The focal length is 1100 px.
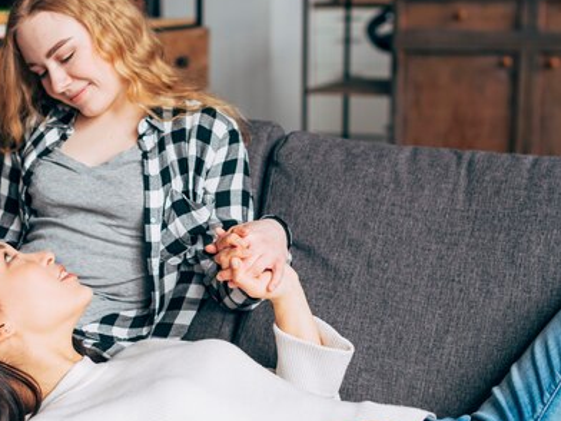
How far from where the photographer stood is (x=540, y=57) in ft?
13.7

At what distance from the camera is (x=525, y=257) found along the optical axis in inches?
66.0

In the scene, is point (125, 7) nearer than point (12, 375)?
No

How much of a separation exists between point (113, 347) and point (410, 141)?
288cm

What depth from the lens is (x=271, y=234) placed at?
1.62 meters

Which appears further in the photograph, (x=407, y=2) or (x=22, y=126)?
(x=407, y=2)

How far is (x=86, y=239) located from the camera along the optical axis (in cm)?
178

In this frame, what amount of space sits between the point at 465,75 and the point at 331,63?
6.24ft

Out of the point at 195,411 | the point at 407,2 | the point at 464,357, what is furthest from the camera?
the point at 407,2

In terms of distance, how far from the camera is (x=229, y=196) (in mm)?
1771

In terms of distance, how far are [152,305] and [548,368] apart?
24.3 inches

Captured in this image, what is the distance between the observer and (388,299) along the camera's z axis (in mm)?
1709

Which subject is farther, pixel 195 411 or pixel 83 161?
pixel 83 161

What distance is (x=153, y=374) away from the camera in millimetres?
1404

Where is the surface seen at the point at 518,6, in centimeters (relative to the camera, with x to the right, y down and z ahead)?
(88, -75, 415)

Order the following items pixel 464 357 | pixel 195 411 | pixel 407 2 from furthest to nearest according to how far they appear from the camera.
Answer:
pixel 407 2 > pixel 464 357 > pixel 195 411

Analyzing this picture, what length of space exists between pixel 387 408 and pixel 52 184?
701 mm

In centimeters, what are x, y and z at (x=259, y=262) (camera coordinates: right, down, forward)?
(-3, 7, 153)

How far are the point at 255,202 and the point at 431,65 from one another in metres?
2.54

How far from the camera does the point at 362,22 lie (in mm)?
5992

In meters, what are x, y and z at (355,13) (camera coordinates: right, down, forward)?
(0.40, -1.06, 6.01)

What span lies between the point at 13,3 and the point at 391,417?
0.96 meters

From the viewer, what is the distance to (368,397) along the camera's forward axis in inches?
65.5
